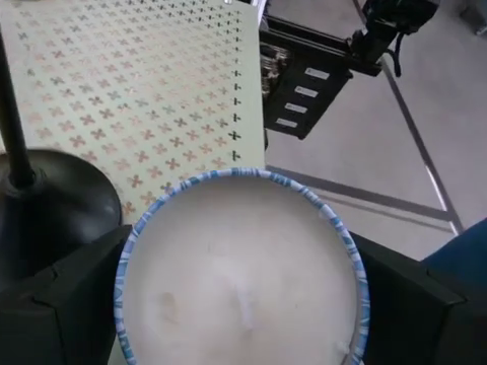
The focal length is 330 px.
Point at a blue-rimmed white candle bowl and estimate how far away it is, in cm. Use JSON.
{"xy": [239, 273], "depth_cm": 9.1}
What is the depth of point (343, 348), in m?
0.079
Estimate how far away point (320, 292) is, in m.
0.087
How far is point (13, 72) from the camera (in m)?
0.201
